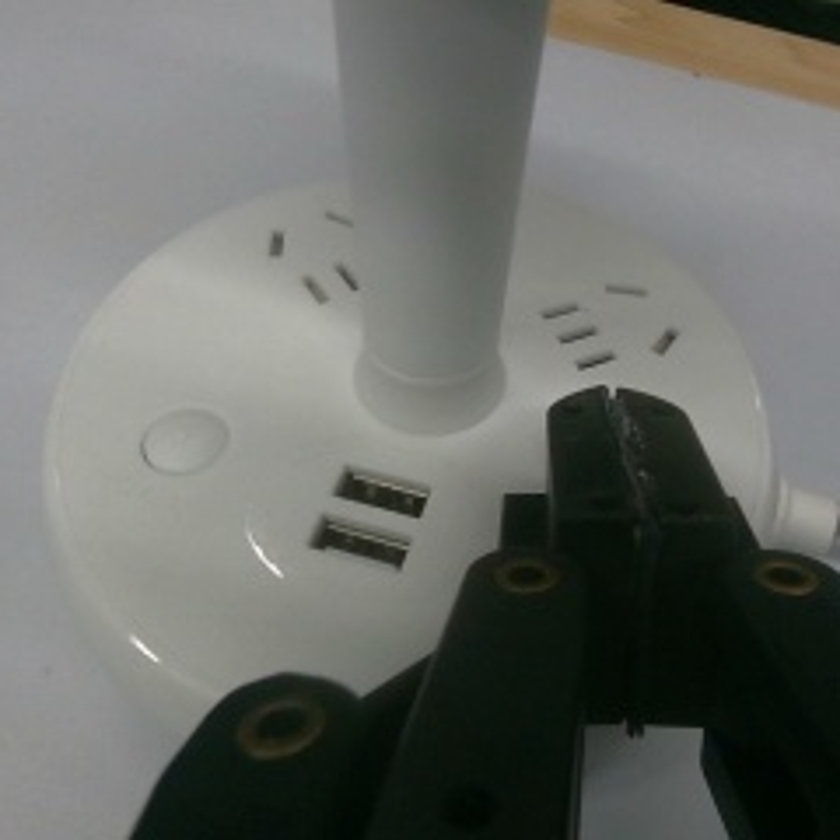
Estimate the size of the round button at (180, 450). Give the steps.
Physical span ≈ 1.0 cm
Edge pixels: (169, 473), (198, 414)
Apparent span = √((198 - 169)² + (473 - 414)²) = 66 px
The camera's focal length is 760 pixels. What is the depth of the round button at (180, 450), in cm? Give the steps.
Distance from the camera = focal length × physical span / apparent span = 760 × 1.0 / 66 = 11.5 cm
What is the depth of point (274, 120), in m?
0.21
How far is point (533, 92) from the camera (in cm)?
8.5
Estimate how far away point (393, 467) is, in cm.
11.3
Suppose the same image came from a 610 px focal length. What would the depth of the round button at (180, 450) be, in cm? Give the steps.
Distance from the camera = focal length × physical span / apparent span = 610 × 1.0 / 66 = 9.2 cm
